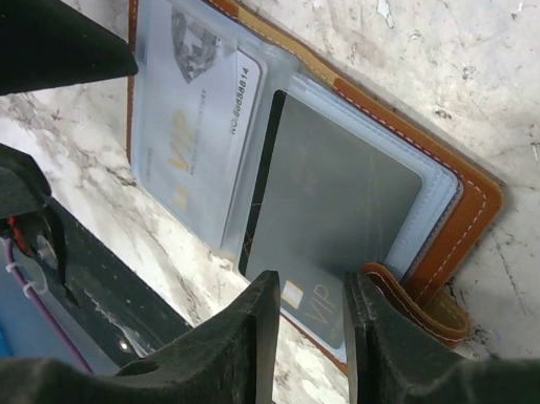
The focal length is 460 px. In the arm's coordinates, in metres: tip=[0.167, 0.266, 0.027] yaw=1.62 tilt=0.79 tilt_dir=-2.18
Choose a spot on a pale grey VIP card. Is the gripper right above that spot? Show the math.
Pale grey VIP card: at (335, 194)
Where the gripper would land: (333, 267)
Error right in the image ≈ 0.000 m
Error up in the image ≈ 0.028 m
Image right, in the arm's axes = (cos(yaw), sin(yaw)) = (cos(1.62), sin(1.62)) = (-0.049, 0.999)
Image up, in the arm's axes = (-sin(yaw), cos(yaw)) = (-0.999, -0.049)
Move = error right · image right + error up · image up = 0.000 · (-0.049, 0.999) + 0.028 · (-0.999, -0.049) = (-0.028, -0.001) m
New position = tip + move = (0.167, 0.266) + (-0.028, -0.001) = (0.139, 0.265) m
Distance to move = √((-0.028)² + (-0.001)²) = 0.028 m
Lined up (within 0.02 m)? 0.028 ≥ 0.02, so no
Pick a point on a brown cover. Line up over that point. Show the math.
Brown cover: at (428, 307)
Where the gripper would land: (333, 267)
Error right in the image ≈ 0.034 m
Error up in the image ≈ -0.004 m
Image right, in the arm's axes = (cos(yaw), sin(yaw)) = (cos(1.62), sin(1.62)) = (-0.049, 0.999)
Image up, in the arm's axes = (-sin(yaw), cos(yaw)) = (-0.999, -0.049)
Move = error right · image right + error up · image up = 0.034 · (-0.049, 0.999) + (-0.004) · (-0.999, -0.049) = (0.002, 0.034) m
New position = tip + move = (0.167, 0.266) + (0.002, 0.034) = (0.169, 0.300) m
Distance to move = √(0.002² + 0.034²) = 0.034 m
Lined up already (within 0.02 m)? 0.034 ≥ 0.02, so no
